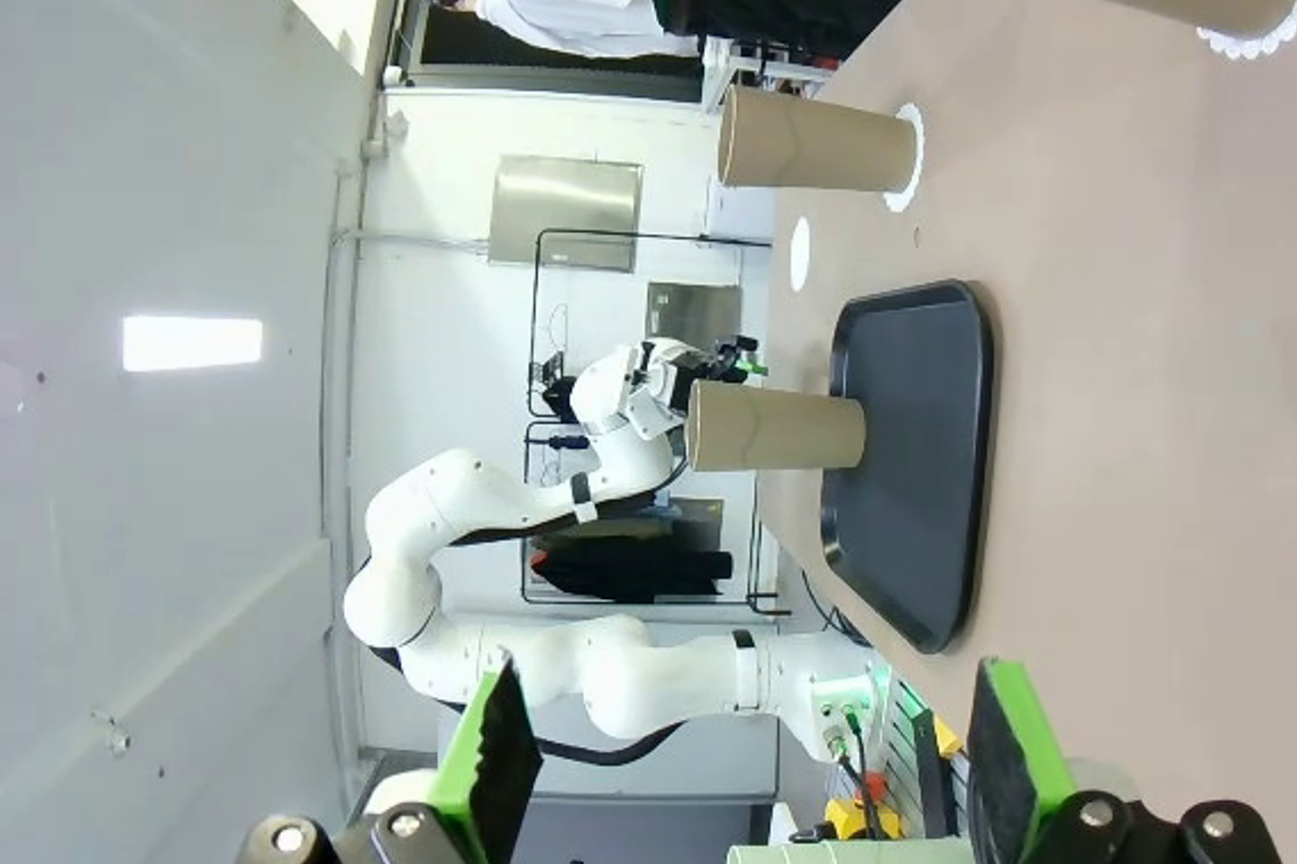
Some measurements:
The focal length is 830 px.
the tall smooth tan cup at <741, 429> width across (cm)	7.0
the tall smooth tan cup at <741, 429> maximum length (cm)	16.2
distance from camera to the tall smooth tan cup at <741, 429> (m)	0.724
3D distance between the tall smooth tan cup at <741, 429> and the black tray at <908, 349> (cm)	16.4
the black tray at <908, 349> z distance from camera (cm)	65.2
